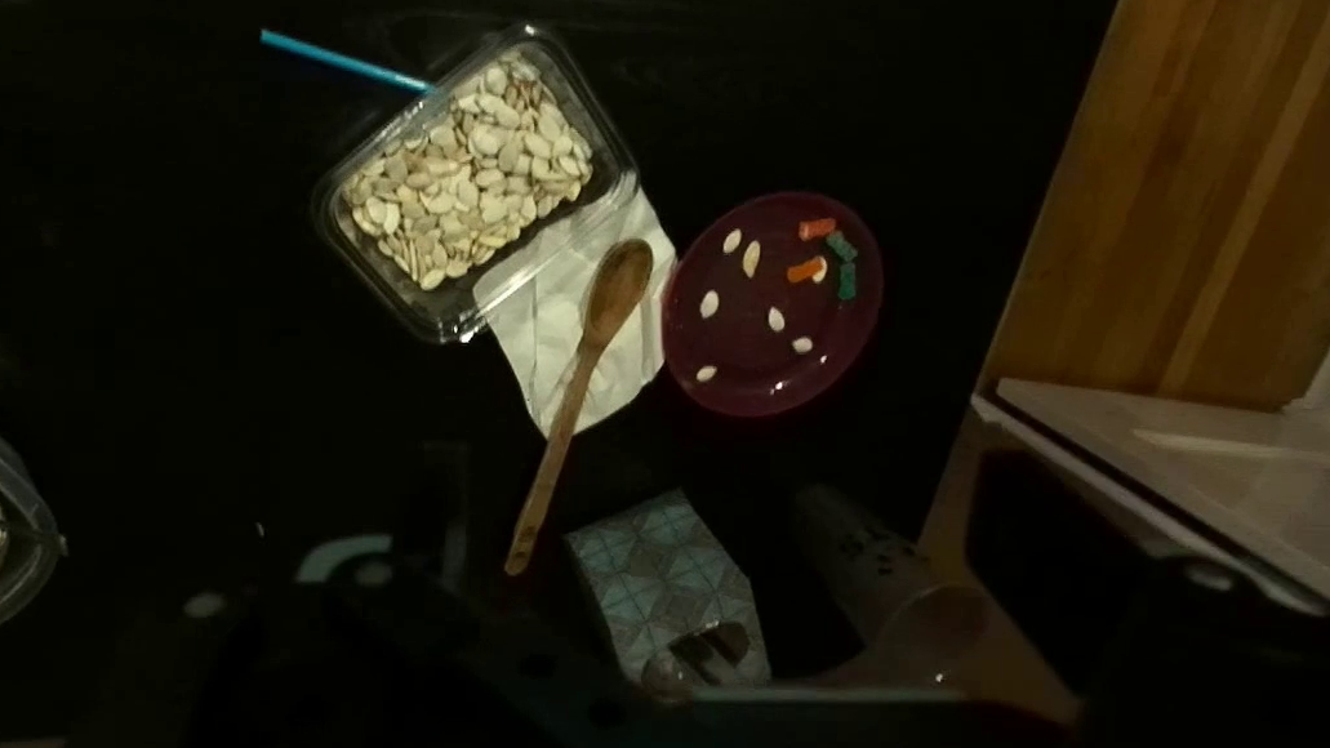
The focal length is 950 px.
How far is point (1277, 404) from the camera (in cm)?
211.4
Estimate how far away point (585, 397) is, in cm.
74.6
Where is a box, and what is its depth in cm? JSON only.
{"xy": [663, 574], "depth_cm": 75.3}
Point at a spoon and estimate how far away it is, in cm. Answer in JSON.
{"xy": [579, 383], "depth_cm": 73.3}
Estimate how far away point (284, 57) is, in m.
0.581
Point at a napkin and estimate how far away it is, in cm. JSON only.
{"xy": [547, 316], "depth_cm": 70.3}
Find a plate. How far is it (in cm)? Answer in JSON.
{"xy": [741, 369], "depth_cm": 77.8}
